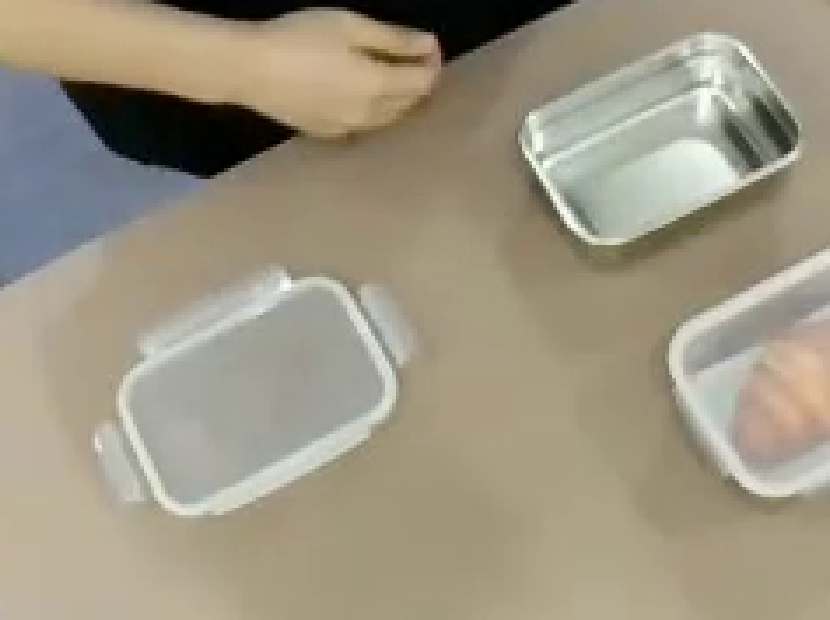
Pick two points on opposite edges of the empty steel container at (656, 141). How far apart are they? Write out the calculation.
Physical span: about 11.9 cm
Edge pixels: (623, 67), (695, 211)
Apparent span = sqrt((695 - 623)^2 + (211 - 67)^2) = 161 px
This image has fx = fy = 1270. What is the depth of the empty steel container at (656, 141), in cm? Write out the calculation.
Distance from the camera = focal length * physical span / apparent span = 1270 * 11.9 / 161 = 93.9 cm
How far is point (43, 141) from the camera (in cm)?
215.5
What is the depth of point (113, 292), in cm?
95.0
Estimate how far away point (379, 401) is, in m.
0.876
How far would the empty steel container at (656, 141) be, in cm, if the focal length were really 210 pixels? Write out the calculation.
Distance from the camera = focal length * physical span / apparent span = 210 * 11.9 / 161 = 15.5 cm
